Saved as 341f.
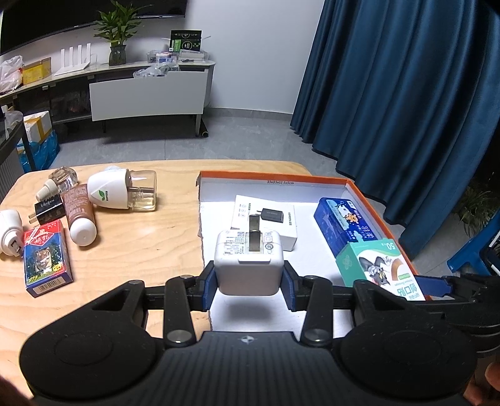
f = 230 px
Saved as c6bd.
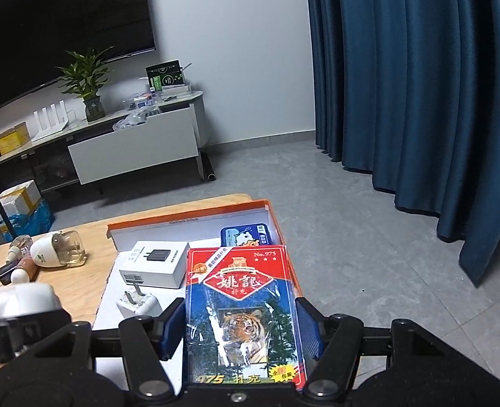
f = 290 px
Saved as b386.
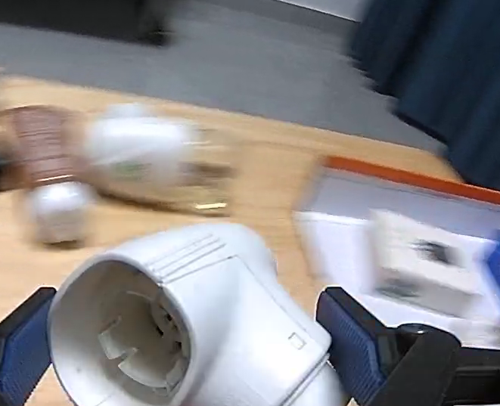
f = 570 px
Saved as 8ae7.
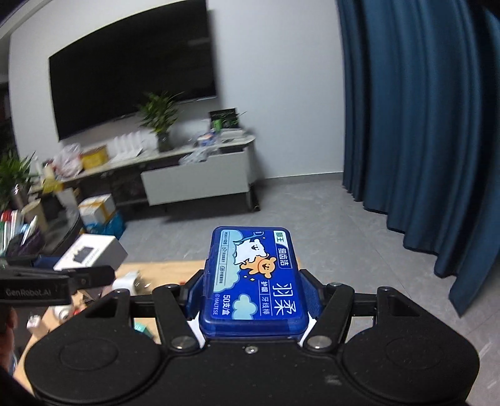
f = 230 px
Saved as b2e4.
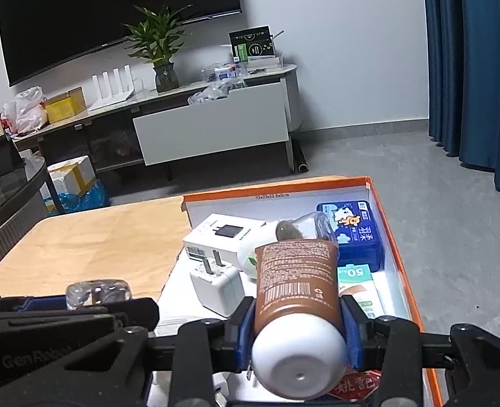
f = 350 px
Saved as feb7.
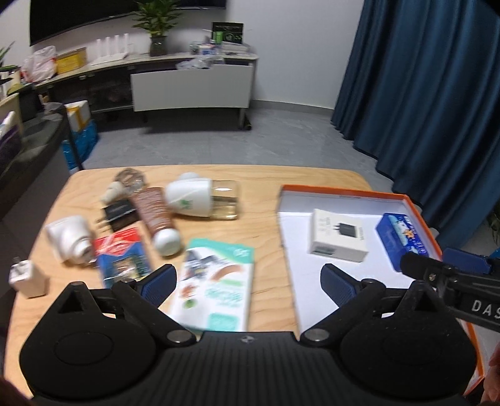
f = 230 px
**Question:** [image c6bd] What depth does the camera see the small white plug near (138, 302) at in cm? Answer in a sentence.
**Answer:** The z-distance from the camera to the small white plug near (138, 302) is 24.3cm.

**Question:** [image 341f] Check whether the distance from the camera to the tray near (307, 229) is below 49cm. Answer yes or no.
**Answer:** Yes

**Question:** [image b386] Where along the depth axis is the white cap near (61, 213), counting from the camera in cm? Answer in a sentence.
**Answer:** The distance between the lens and the white cap near (61, 213) is 27.8cm.

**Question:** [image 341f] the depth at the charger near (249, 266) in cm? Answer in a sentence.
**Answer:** The scene depth at the charger near (249, 266) is 12.4cm.

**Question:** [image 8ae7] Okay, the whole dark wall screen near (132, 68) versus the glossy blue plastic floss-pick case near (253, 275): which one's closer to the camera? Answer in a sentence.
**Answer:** Between the glossy blue plastic floss-pick case near (253, 275) and the whole dark wall screen near (132, 68), the nearer to the camera turns out to be the glossy blue plastic floss-pick case.

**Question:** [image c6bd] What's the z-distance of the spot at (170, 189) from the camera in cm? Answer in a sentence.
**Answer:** By my estimate, the spot at (170, 189) is 145.4cm from the camera.

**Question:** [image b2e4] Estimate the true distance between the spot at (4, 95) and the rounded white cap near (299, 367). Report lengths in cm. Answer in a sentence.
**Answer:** From the spot at (4, 95) to the rounded white cap near (299, 367) it is 237.0cm.

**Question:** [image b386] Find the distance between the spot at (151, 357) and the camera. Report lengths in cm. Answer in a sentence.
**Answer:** From the lens, the spot at (151, 357) is about 13.4cm away.

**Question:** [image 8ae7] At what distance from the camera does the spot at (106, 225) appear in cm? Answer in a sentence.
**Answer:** By my estimate, the spot at (106, 225) is 123.9cm from the camera.

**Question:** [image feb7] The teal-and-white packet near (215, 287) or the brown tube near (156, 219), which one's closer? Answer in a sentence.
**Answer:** In the depth comparison of the brown tube near (156, 219) and the teal-and-white packet near (215, 287), the closer one is the teal-and-white packet.

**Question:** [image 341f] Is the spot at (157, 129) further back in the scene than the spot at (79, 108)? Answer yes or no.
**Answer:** Yes

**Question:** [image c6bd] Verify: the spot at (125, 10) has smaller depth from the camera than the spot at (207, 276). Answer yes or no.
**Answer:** No

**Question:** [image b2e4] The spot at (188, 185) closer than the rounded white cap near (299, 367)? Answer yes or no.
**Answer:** No

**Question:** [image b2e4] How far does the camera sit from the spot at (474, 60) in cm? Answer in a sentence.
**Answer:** The spot at (474, 60) is at a depth of 107.7cm.

